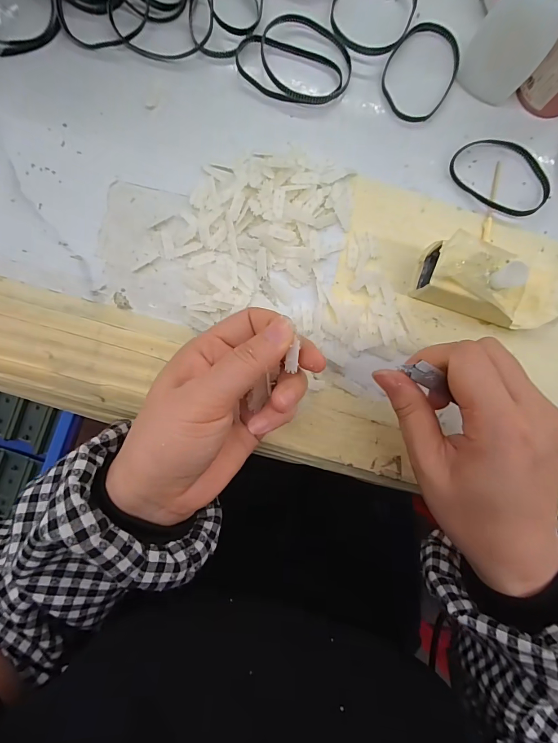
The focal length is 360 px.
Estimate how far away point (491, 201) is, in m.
0.252
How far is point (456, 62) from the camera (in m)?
0.245
